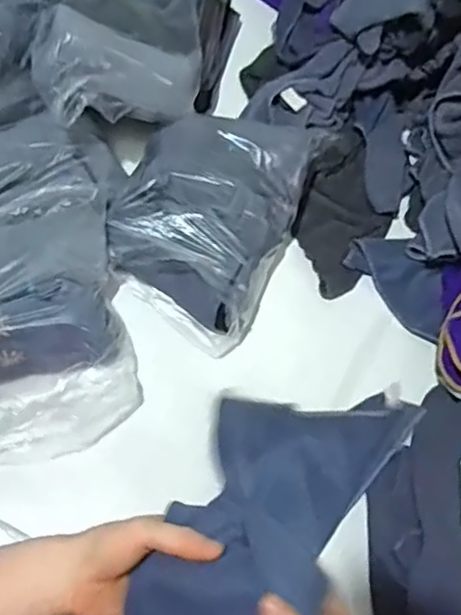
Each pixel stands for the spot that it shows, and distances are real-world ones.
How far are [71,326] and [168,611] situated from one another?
0.911ft

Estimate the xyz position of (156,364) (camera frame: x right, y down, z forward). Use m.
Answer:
(-0.079, 0.060, 0.636)

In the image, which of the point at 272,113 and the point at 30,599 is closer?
the point at 30,599

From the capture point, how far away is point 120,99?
61.3cm

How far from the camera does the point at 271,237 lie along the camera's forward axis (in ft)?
2.10

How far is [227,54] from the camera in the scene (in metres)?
0.80

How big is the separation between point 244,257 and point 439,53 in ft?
1.10

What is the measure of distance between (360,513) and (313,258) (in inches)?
10.55

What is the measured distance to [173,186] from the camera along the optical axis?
2.021 feet

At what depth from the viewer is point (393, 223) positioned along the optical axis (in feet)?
2.35

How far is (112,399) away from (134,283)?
0.452 ft

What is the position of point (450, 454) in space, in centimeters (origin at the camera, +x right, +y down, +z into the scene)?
(19.7, 13.5, 57.5)

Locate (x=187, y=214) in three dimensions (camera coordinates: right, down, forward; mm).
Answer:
(-44, -89, 600)

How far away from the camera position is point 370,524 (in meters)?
0.56

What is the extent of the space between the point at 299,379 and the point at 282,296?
9.2 cm

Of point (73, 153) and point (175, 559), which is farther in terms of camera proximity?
point (73, 153)

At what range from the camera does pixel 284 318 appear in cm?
66.2

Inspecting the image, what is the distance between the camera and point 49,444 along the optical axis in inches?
21.73

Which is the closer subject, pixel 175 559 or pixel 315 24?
pixel 175 559

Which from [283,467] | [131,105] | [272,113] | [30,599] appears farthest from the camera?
[272,113]

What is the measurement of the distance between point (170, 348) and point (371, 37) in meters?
0.39

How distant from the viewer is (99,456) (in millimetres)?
611

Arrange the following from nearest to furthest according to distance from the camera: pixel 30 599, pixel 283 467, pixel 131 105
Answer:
pixel 30 599, pixel 283 467, pixel 131 105
